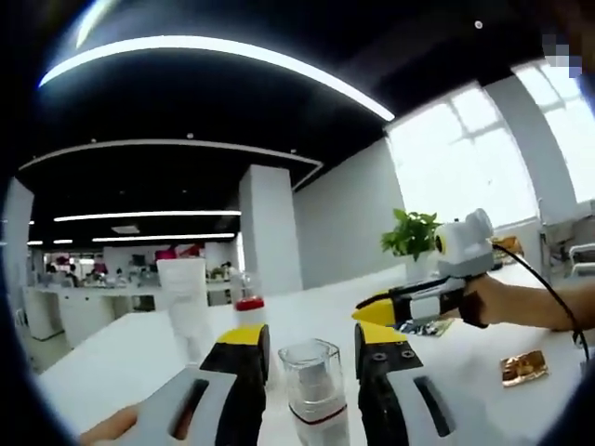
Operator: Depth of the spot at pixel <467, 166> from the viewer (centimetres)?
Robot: Maybe 163.0cm.
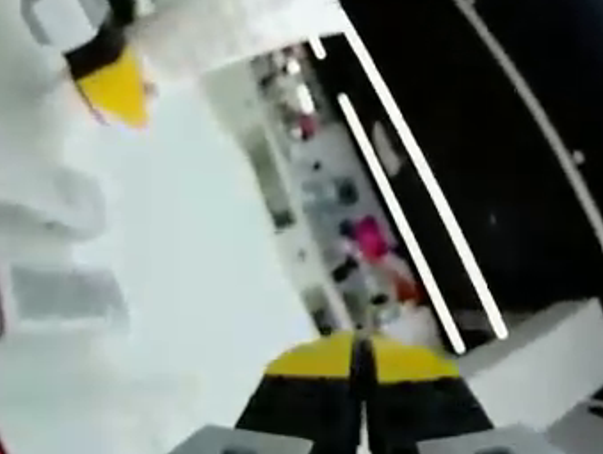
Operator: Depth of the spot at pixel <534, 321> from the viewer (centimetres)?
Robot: Maybe 275.4cm.
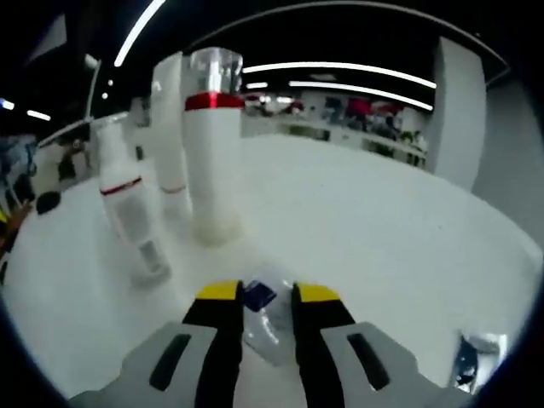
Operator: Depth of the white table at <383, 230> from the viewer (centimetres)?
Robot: Maybe 21.7cm.
